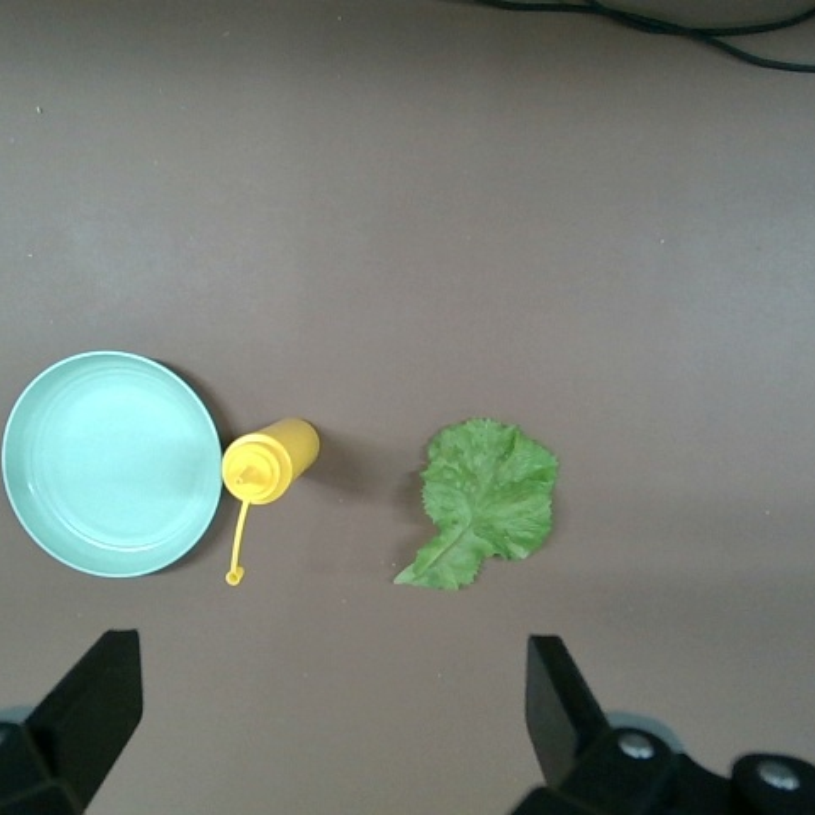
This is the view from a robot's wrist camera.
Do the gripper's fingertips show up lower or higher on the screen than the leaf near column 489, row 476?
In the photo, the gripper's fingertips appear lower than the leaf near column 489, row 476.

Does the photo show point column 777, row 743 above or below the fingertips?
Point column 777, row 743 appears below the fingertips in the photo.

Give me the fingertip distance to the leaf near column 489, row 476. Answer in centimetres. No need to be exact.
40 centimetres from the fingertips.

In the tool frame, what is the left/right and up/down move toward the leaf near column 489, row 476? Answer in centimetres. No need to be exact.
Shift 11 centimetres to the right and 4 centimetres down.

